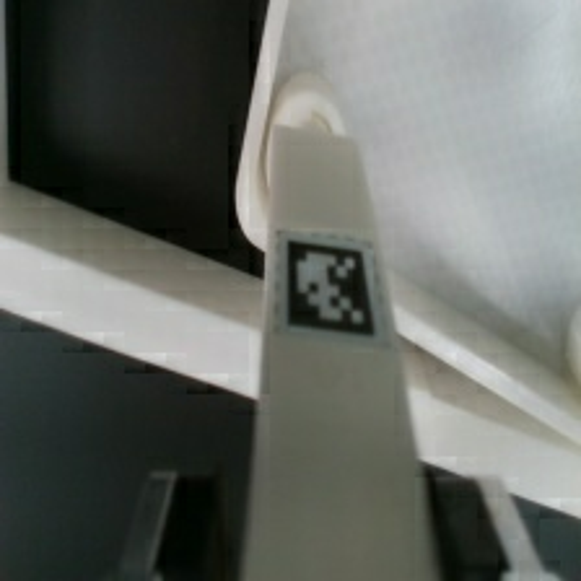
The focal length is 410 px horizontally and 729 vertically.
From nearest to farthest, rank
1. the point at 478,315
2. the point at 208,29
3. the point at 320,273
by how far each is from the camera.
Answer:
the point at 320,273
the point at 208,29
the point at 478,315

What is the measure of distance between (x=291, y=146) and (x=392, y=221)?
9.6 centimetres

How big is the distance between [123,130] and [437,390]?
0.528ft

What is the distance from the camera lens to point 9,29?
0.18 meters

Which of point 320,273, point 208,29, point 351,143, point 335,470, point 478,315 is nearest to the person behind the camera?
point 335,470

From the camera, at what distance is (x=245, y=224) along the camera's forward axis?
162 millimetres

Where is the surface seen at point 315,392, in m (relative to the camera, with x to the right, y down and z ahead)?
(0.004, 0.011, 0.074)

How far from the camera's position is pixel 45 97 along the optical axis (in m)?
0.18

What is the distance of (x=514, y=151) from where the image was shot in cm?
19.2

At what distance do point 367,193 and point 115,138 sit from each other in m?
0.12

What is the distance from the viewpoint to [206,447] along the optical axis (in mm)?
232

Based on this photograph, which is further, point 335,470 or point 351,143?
point 351,143

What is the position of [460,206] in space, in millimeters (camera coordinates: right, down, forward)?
(80, -22, 198)

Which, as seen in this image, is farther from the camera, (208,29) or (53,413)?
(53,413)

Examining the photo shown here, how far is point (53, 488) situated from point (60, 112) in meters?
0.13

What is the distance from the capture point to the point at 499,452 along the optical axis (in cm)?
19.9

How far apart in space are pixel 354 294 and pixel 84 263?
132 millimetres

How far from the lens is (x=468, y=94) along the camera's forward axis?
18.5cm

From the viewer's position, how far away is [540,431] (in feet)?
0.66

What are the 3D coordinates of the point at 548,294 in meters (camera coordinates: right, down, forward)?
(0.130, 0.002, 0.210)

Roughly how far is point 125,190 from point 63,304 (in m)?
0.04

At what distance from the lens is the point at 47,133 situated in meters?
0.19

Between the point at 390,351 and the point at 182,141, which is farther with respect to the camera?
the point at 182,141
